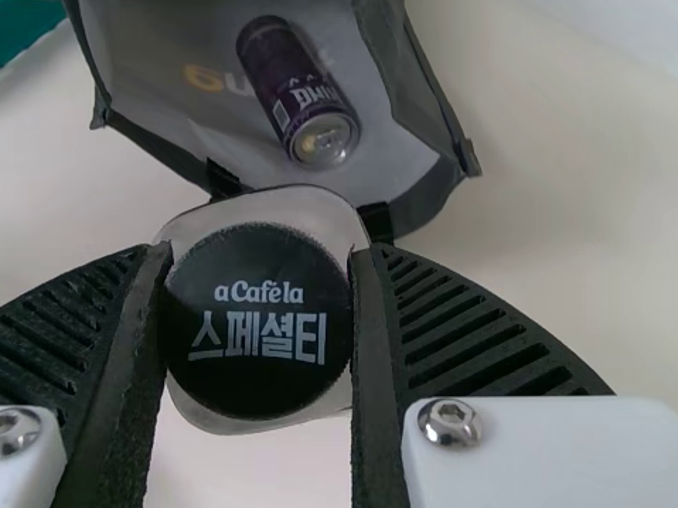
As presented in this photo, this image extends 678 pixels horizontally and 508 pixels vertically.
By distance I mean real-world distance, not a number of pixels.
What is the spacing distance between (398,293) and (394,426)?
34 mm

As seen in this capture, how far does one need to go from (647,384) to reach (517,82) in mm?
268

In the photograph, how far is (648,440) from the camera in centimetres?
6.4

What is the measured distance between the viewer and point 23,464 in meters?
0.058

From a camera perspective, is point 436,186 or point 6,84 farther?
point 6,84

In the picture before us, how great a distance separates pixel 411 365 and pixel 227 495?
341 mm

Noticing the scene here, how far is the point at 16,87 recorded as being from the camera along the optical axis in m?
0.545

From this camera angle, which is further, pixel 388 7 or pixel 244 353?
pixel 388 7

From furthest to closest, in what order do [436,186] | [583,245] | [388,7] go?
1. [583,245]
2. [436,186]
3. [388,7]

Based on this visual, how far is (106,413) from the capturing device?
0.073 meters

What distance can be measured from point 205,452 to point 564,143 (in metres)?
0.372

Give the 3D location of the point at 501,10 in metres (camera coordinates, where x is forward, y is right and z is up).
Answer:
(0.534, 0.157, 0.236)

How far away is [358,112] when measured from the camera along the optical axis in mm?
456

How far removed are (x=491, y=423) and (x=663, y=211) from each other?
1.458 ft

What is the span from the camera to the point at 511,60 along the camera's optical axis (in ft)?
1.672

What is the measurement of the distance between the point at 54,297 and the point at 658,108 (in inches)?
20.29

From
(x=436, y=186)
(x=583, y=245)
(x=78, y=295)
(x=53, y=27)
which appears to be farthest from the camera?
(x=53, y=27)

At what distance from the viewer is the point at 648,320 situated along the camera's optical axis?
40.9cm

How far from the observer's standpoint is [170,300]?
10.5 centimetres

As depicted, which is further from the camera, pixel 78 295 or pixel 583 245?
pixel 583 245

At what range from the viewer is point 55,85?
541mm

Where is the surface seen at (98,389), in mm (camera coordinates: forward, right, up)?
(76, -33, -19)

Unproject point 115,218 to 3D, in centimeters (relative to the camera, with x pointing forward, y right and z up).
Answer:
(47.3, -19.5, 3.1)
